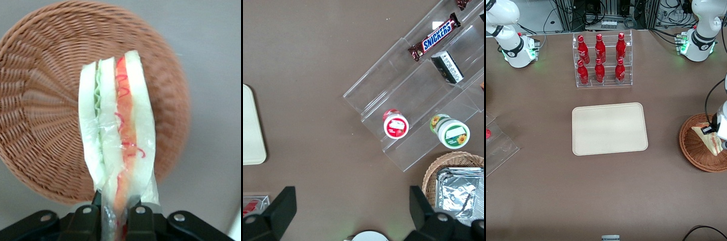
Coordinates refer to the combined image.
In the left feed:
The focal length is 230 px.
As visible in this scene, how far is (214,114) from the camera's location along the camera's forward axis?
0.358 metres

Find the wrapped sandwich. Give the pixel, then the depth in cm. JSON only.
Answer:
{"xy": [119, 126], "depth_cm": 15.3}

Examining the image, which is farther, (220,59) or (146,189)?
(220,59)

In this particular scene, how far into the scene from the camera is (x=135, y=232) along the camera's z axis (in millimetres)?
95

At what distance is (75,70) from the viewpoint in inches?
14.17

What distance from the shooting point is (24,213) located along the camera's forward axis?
0.442 meters

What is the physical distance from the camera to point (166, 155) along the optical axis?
0.327 metres

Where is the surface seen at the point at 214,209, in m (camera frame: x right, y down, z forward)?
(0.163, 0.153, 0.392)

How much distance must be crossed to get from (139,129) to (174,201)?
0.963ft

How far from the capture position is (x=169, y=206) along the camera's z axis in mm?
402

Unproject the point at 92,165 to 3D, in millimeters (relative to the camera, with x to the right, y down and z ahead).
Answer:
(-18, 29, 153)

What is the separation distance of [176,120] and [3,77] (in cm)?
25.6

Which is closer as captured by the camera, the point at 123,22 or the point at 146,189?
the point at 146,189

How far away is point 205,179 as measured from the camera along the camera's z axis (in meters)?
0.383

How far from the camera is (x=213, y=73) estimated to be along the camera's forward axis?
0.346 meters

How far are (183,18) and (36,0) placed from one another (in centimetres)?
22.4

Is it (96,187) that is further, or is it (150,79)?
(150,79)

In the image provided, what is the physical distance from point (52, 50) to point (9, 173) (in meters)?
0.232
